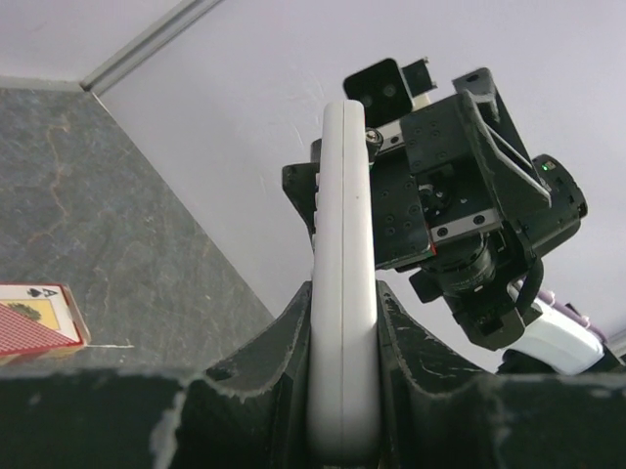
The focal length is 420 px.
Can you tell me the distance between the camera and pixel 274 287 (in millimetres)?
873

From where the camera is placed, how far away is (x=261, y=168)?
810 millimetres

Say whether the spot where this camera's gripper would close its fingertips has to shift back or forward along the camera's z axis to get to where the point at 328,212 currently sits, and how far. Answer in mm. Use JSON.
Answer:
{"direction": "back", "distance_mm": 23}

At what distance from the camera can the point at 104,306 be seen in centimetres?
48.6

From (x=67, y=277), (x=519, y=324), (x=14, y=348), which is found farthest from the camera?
(x=67, y=277)

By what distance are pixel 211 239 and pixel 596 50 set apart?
2.552 feet

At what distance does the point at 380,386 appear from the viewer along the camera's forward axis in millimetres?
93

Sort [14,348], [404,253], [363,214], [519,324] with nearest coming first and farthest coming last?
1. [363,214]
2. [404,253]
3. [519,324]
4. [14,348]

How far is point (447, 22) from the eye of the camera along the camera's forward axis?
0.710 meters

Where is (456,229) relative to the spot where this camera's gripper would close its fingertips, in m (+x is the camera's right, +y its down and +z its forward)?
(0.067, -0.022, 0.077)

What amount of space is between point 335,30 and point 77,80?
445 mm

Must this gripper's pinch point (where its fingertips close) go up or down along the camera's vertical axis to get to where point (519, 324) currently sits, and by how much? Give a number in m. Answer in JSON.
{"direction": "down", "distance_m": 0.052}

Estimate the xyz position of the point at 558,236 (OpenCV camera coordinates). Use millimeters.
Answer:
(187, 2, 305)

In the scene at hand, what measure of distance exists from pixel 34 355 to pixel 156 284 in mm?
220

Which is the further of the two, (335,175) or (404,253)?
(404,253)

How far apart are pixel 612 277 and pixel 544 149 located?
329 millimetres

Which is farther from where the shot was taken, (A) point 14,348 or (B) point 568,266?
(B) point 568,266

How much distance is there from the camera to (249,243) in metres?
0.851

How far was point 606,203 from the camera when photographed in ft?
2.564

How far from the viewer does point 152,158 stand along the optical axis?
81.2cm

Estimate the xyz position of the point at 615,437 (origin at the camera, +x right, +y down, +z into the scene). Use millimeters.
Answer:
(22, 15, 29)

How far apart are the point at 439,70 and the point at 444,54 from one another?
0.093 feet

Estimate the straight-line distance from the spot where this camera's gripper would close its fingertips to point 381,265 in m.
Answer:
0.082

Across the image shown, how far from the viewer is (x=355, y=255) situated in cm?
11.4

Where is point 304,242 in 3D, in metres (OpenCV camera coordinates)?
(-0.014, 0.017, 0.846)

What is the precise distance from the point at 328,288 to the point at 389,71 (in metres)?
0.226
